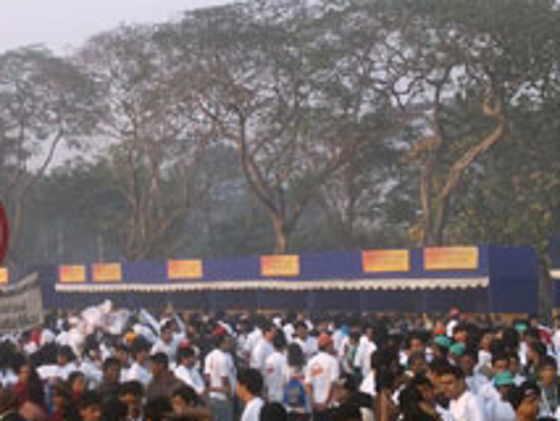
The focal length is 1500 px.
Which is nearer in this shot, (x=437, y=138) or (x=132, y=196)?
(x=437, y=138)

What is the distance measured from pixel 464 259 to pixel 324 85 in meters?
16.1

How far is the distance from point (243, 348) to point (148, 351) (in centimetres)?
439

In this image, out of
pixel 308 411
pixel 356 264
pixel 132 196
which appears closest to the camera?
pixel 308 411

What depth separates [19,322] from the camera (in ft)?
40.9

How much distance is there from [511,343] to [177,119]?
37.0m

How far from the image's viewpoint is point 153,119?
52.6 m

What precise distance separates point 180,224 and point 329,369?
153 feet

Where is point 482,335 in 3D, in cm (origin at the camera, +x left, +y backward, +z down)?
(-251, -1890, 155)

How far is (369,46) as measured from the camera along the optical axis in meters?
46.9

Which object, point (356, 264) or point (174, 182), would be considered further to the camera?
point (174, 182)

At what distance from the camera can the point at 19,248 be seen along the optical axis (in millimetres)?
73832

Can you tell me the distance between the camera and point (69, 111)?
5800 cm

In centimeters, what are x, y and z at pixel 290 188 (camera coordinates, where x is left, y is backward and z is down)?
(-36, -5224, -78)

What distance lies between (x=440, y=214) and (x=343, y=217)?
10.3 meters

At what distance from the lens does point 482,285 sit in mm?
33060

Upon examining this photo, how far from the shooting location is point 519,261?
33.3m

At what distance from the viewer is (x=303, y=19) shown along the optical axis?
4868 cm

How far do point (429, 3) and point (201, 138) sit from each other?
10.6m

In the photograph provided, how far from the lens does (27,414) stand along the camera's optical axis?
1222 centimetres

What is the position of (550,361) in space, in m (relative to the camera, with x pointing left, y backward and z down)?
(-2.46, -13.88, 1.37)

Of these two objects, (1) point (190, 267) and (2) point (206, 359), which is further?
(1) point (190, 267)

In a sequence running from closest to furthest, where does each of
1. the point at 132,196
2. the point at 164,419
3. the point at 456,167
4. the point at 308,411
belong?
the point at 164,419 < the point at 308,411 < the point at 456,167 < the point at 132,196
